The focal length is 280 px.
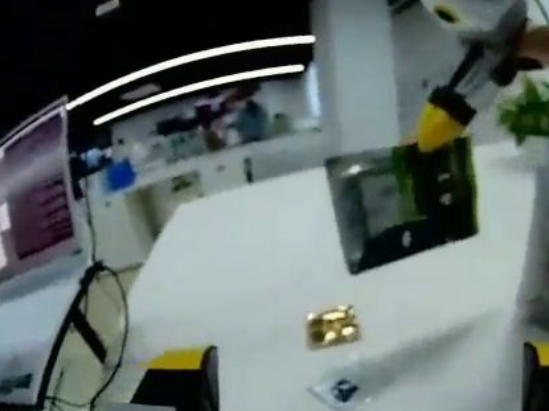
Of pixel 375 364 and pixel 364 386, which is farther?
pixel 375 364

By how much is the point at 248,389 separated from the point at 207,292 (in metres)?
0.224

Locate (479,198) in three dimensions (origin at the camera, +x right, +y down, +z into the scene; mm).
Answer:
(492, -25, 552)

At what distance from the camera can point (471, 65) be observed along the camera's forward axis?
180 mm

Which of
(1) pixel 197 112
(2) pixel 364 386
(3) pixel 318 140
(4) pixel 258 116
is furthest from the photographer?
(1) pixel 197 112

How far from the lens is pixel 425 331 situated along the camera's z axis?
256mm

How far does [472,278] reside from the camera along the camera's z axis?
310 mm

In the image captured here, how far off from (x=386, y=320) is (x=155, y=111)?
5.218 metres

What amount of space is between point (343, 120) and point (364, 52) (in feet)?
2.549

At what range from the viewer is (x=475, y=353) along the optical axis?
20.0 centimetres

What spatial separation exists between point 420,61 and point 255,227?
314.6 cm

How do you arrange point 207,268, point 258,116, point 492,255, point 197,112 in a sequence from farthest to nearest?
point 197,112 → point 258,116 → point 207,268 → point 492,255

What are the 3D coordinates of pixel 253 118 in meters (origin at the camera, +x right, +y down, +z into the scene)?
(-0.385, -1.343, 4.260)

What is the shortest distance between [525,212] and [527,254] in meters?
0.377

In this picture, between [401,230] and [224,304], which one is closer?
[401,230]

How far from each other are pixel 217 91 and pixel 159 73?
1.202 m

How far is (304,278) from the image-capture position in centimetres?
43.0

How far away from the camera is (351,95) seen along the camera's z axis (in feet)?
8.536

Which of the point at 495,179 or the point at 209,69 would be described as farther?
the point at 209,69

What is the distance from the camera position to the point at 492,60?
0.512 ft

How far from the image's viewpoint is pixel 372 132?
274.0cm

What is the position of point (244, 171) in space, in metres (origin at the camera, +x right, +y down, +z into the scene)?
(-0.259, -0.280, 2.315)

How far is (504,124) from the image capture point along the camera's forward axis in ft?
2.475
